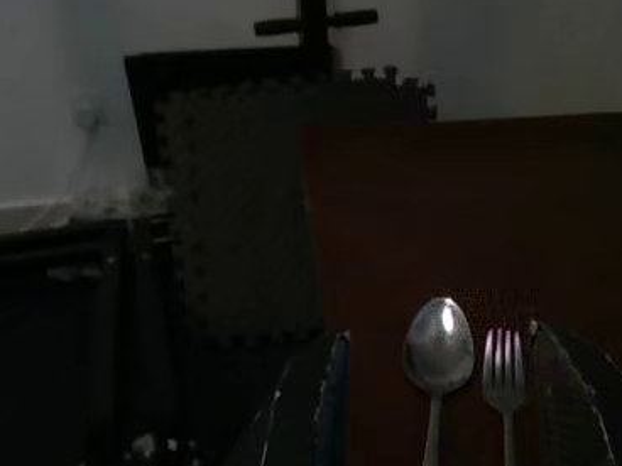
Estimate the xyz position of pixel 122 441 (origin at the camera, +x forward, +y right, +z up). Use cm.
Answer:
(106.8, -27.9, -31.5)

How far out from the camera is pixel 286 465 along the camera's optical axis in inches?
2.99

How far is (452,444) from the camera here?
0.327m

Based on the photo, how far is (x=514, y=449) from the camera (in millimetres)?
320

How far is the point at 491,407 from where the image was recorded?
345 mm

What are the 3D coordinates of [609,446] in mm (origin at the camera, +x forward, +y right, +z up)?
(73, 33, -24)

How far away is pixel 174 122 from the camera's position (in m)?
1.352

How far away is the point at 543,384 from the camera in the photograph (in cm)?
9.4

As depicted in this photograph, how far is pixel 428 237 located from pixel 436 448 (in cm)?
20.2

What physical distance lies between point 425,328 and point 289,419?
325mm

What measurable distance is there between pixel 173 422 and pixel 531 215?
71.0cm

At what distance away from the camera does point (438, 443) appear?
1.079 ft

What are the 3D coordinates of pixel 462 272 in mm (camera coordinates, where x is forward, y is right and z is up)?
(457, 103, -27)

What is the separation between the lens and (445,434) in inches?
13.18

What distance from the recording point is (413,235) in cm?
50.2
